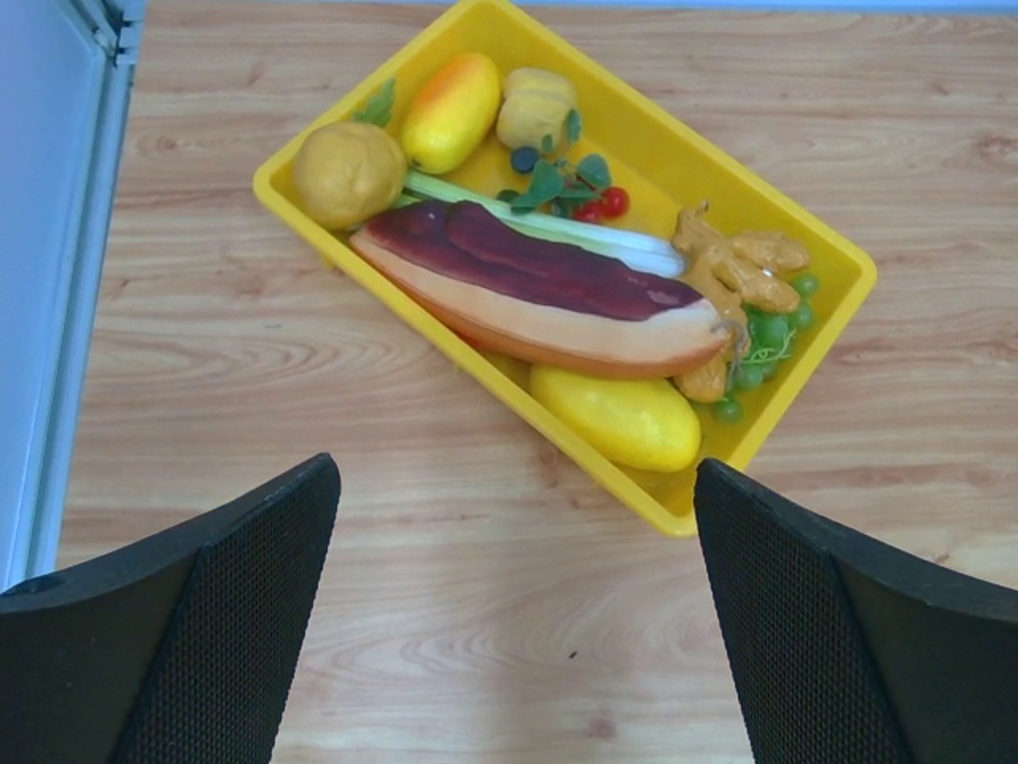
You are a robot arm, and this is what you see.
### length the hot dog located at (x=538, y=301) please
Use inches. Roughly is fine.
10

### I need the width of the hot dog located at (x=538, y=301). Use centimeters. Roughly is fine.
8

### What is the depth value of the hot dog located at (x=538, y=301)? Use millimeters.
382

